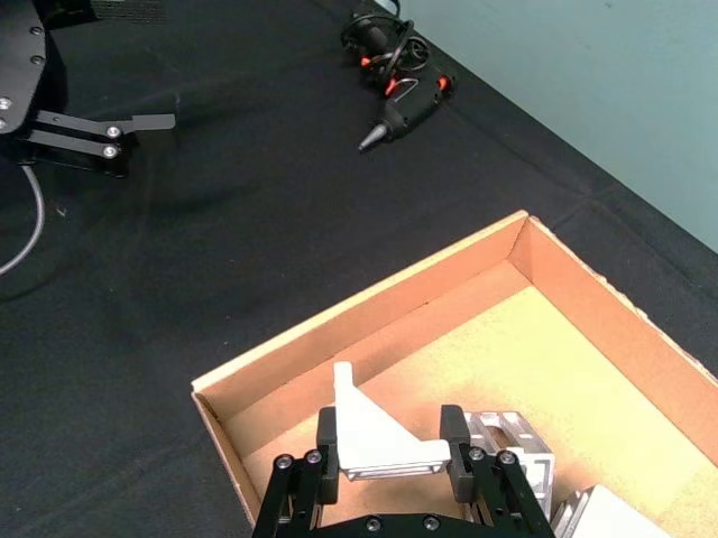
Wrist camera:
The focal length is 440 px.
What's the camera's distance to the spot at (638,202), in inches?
12.6
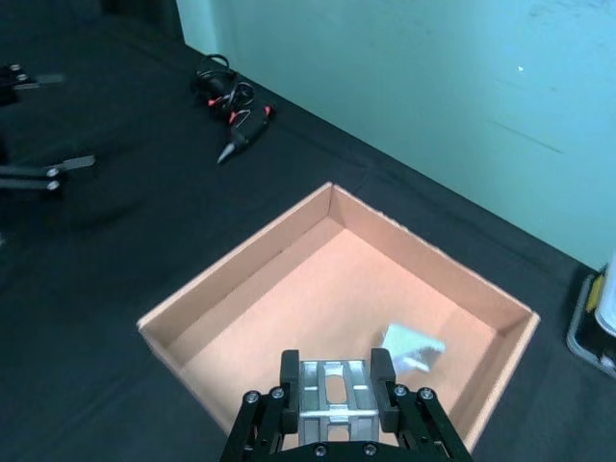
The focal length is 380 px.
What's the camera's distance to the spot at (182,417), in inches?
9.7
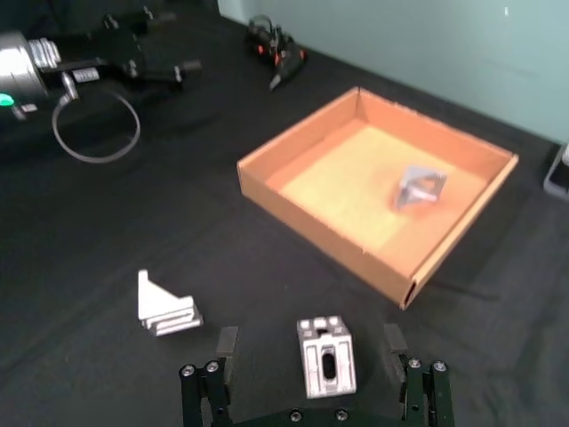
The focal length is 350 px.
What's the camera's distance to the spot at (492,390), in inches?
9.6
